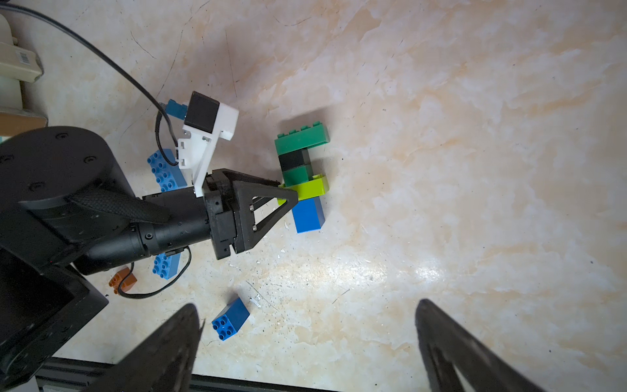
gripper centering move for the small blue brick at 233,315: Left by 112 millimeters, then down by 220 millimeters
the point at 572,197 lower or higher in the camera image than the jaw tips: Higher
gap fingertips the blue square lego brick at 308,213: 183 millimeters
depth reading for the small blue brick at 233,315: 333 millimeters
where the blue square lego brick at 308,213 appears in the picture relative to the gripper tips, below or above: Above
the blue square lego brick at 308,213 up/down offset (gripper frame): Down by 60 millimeters
